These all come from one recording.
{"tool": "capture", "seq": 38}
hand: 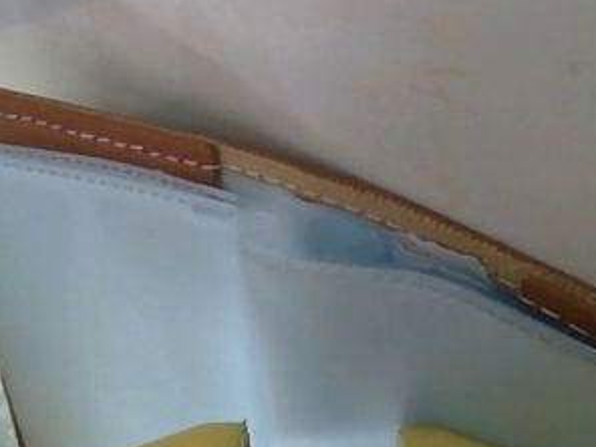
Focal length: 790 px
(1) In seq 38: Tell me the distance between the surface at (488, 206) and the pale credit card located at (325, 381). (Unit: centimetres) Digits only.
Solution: 3.2
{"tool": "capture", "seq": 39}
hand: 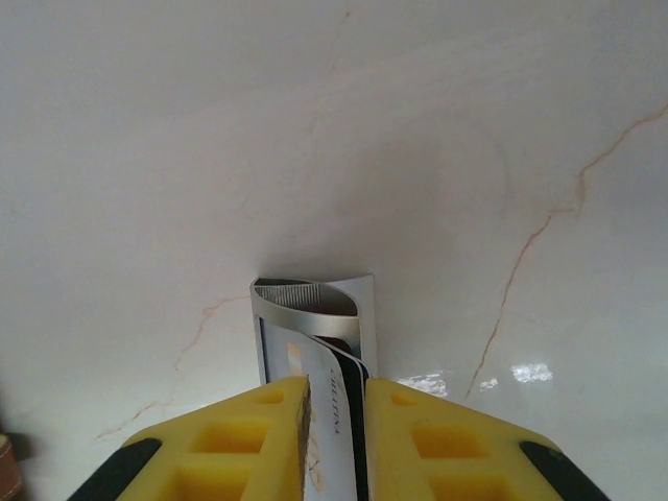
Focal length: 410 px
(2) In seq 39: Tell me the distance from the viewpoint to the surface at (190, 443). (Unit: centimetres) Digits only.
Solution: 6.4
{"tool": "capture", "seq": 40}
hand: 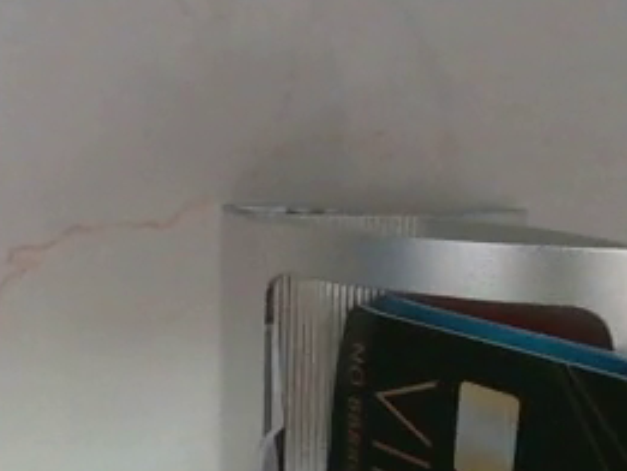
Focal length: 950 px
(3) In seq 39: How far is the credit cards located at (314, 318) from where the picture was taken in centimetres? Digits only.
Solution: 11.9
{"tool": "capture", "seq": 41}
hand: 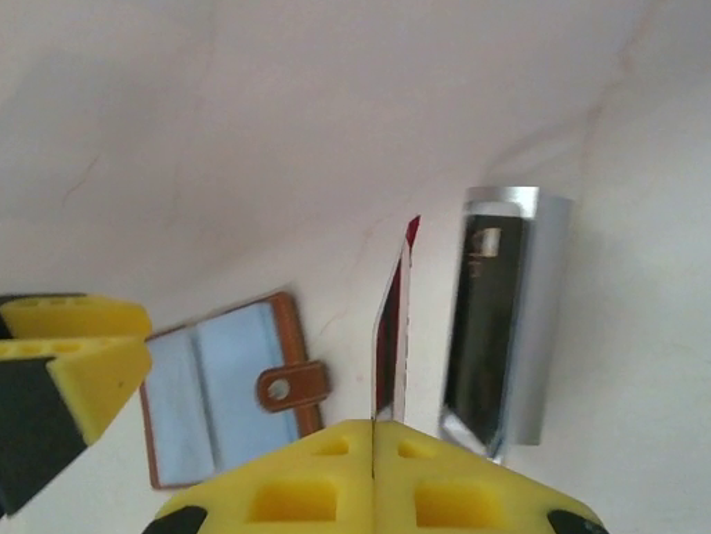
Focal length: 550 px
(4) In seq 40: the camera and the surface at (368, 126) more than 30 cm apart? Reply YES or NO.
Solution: NO
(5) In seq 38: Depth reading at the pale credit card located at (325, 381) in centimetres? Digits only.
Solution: 9.6
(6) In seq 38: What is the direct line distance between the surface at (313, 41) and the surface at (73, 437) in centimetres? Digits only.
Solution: 9.3
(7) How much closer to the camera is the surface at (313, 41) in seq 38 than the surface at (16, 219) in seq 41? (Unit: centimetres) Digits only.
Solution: 44.5
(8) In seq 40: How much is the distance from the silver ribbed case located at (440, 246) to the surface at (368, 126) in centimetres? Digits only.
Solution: 3.8
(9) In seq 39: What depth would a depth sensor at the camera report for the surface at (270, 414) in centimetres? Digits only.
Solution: 7.2
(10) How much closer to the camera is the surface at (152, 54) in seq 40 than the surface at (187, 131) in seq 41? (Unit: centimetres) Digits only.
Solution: 23.9
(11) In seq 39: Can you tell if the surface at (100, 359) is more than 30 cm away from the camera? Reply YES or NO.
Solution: NO
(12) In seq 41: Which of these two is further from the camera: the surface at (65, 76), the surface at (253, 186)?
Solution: surface at (65, 76)
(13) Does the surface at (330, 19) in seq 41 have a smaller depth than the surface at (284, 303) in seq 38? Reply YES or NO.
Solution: NO
